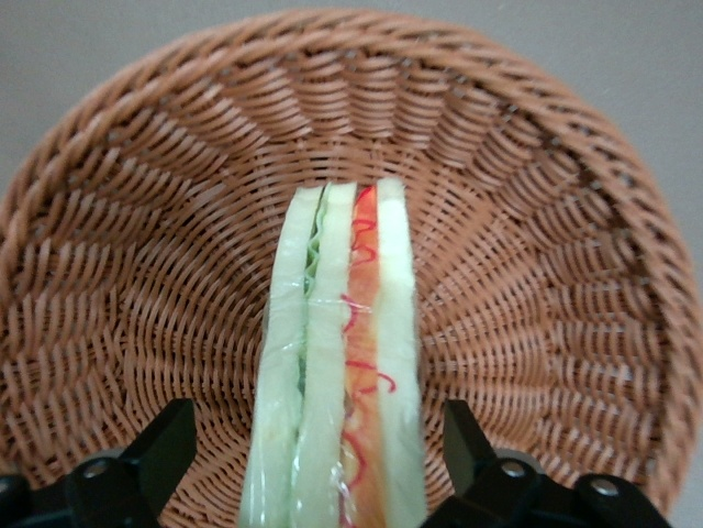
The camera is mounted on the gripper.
In the picture, is the basket @ (x=527, y=165) further left or further right than the sandwich @ (x=341, y=385)?
=> right
For reaching the sandwich @ (x=341, y=385), does the basket @ (x=527, y=165) go up or down in the picture?
=> down
